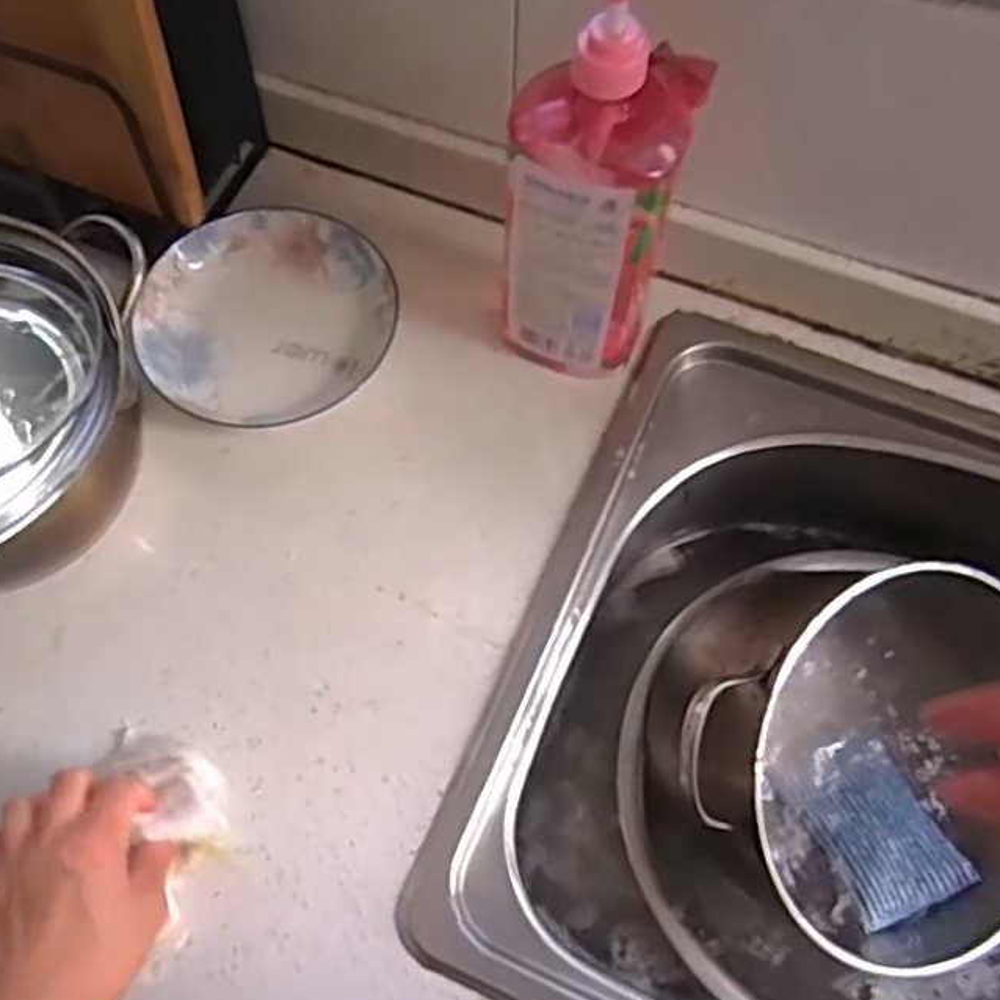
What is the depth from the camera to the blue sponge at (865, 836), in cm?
61.7
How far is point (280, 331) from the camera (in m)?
0.612
